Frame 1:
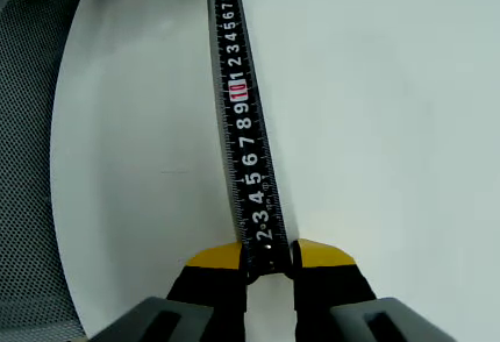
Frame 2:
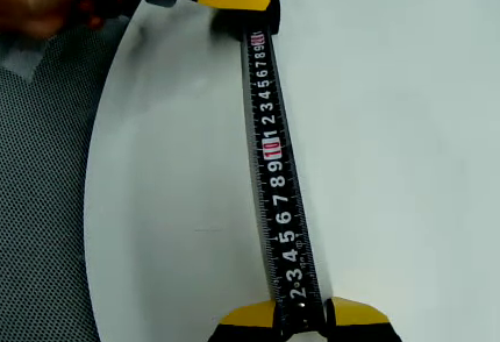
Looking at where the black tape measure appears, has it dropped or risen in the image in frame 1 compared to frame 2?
risen
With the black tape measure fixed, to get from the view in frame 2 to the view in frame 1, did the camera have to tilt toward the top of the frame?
no
